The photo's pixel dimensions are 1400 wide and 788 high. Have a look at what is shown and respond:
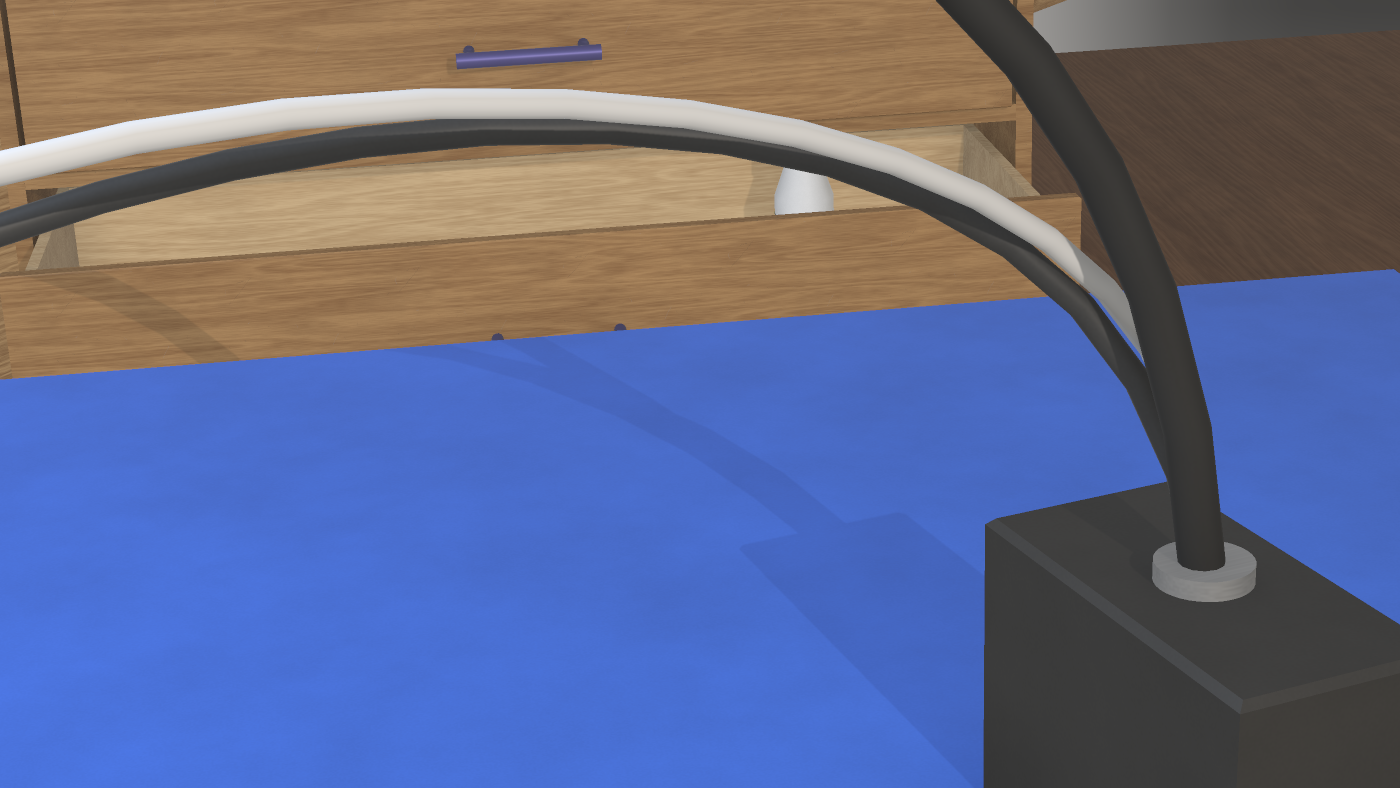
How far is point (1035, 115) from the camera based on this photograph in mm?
513

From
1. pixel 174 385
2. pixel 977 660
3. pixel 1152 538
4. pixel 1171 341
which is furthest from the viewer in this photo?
pixel 174 385

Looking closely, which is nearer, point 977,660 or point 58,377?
point 977,660

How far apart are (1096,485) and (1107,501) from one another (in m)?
0.213

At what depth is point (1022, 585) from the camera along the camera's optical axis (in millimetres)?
598

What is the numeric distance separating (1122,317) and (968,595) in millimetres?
211

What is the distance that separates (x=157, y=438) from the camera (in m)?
0.898

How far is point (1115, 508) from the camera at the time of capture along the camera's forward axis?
612mm

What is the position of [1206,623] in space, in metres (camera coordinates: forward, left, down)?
(0.551, -0.115, 0.052)

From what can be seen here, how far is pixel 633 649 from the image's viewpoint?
725mm

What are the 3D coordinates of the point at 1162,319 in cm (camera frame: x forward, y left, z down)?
(53.6, -10.2, -1.6)

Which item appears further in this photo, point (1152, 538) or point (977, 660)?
point (977, 660)

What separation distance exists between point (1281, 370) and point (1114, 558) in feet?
1.184

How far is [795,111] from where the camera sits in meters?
1.765

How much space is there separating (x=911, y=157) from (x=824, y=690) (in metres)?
0.228

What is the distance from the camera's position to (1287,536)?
783 millimetres

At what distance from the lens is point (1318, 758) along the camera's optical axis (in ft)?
1.734

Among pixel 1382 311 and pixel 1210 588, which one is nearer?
pixel 1210 588

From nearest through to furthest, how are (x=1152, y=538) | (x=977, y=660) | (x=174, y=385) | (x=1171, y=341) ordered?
(x=1171, y=341) < (x=1152, y=538) < (x=977, y=660) < (x=174, y=385)

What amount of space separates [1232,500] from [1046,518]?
22.2cm

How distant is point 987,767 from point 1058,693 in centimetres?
5.2

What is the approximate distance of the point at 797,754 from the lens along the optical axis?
2.176ft

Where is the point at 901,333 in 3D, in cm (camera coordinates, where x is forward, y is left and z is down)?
(97.5, -8.1, -2.4)
